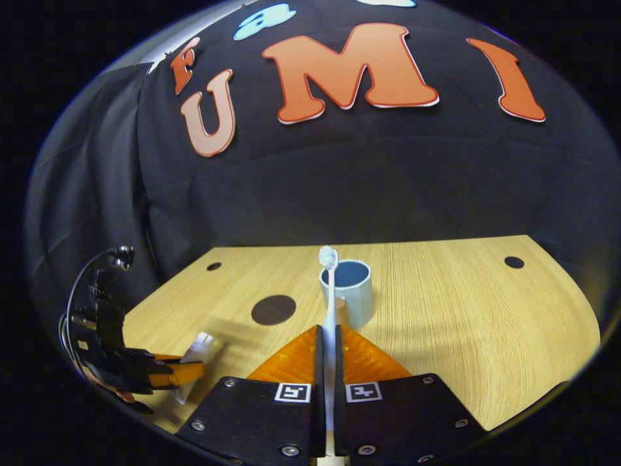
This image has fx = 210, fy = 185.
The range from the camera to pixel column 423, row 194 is 42 centimeters.
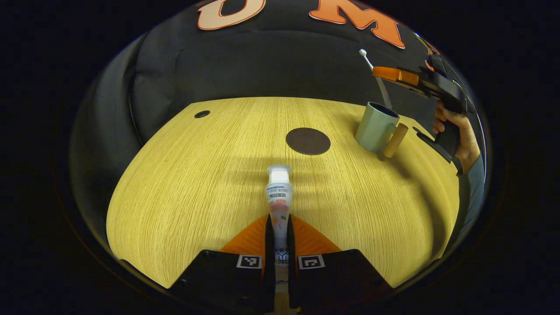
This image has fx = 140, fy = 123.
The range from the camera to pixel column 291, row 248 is 8 centimeters.
